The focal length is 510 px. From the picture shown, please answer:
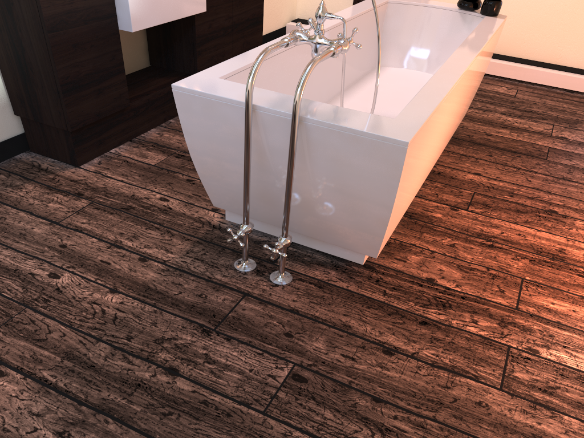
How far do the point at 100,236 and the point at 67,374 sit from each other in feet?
2.28

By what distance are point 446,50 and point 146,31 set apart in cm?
185

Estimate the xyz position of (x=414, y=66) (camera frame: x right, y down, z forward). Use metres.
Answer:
(0.78, -1.10, 3.22)

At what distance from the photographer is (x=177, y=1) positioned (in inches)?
103

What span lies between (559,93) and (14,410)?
13.7ft

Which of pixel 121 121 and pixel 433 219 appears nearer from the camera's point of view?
pixel 433 219

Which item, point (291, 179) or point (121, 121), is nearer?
point (291, 179)

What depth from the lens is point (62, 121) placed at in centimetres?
235

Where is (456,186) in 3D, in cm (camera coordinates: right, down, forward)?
(85, -27, 261)

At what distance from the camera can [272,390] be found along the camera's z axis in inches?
60.0

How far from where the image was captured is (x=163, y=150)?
2727mm

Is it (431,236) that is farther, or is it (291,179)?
(431,236)

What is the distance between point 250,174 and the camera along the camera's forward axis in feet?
5.53

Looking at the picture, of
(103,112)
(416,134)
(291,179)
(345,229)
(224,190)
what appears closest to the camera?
(416,134)

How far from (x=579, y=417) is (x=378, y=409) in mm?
609

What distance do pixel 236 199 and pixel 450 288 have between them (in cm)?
90

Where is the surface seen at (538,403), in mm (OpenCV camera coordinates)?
(757, 504, 1550)

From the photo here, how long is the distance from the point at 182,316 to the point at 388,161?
86 cm

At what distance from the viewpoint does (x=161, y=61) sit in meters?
3.19

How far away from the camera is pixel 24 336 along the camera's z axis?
1618 mm

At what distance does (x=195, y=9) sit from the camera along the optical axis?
2.77 m

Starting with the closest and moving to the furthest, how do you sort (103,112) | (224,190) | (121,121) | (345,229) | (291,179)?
(291,179), (345,229), (224,190), (103,112), (121,121)

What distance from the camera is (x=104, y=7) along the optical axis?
230 cm
